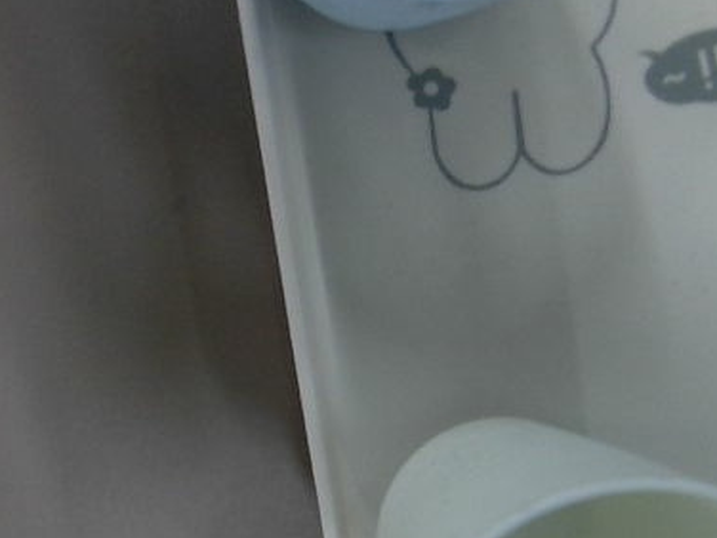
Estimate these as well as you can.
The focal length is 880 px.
Q1. Could you estimate how far the point at (344, 92) is from the camera? A rough figure will do.
A1. approx. 206 millimetres

Q2. Need depth of the point at (119, 205) from the camera. A rough figure will do.
A2. approx. 199 millimetres

Q3. How far does the point at (468, 149) lie from the point of view of this shot? A rough figure will do.
A3. approx. 209 millimetres

Q4. What's the range from the camera to the point at (132, 247)? A rough figure will do.
A4. approx. 200 millimetres

Q5. Depth reading at the point at (483, 60)? A rough figure will do.
A5. approx. 209 millimetres

